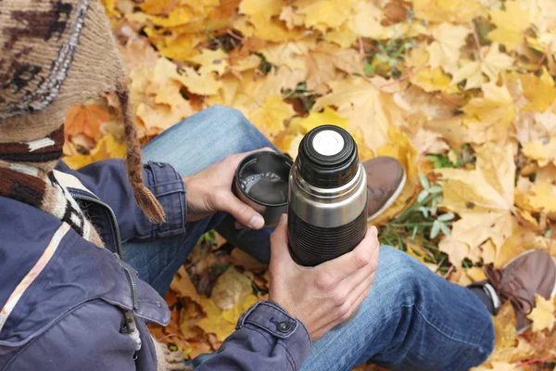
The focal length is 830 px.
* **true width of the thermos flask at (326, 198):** 7.2 cm.
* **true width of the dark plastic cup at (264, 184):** 6.6 cm.
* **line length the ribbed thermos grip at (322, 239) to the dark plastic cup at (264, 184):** 19.0 cm.
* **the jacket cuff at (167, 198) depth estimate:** 98.5 cm.
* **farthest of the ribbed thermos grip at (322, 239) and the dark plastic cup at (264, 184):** The dark plastic cup.
